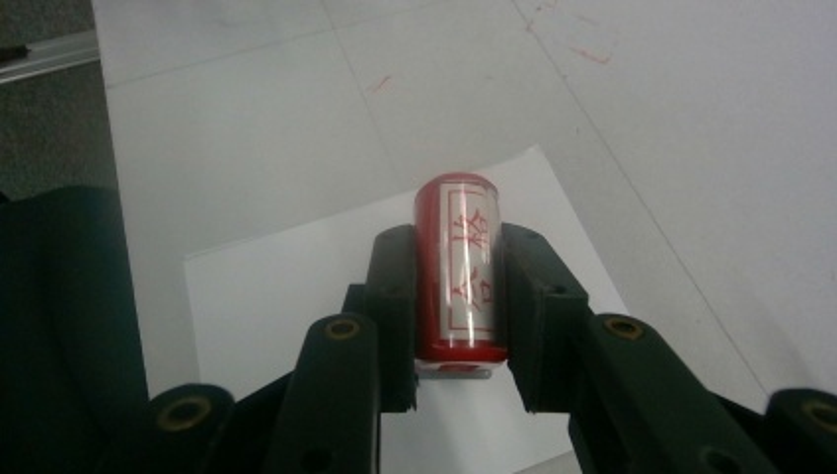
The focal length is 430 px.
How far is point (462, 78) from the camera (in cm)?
19.8
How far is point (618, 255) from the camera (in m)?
0.167
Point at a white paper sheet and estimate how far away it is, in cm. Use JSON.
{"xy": [269, 281], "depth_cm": 15.8}
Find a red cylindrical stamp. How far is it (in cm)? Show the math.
Position in the image: (460, 346)
Edges: (459, 174), (462, 372)
Size in the image = √((462 − 459)² + (372 − 174)²) = 198 px
Physical size ≈ 4.2 cm
Depth = focal length × physical size ÷ size in the image = 430 × 4.2 ÷ 198 = 9.1 cm
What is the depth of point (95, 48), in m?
0.933
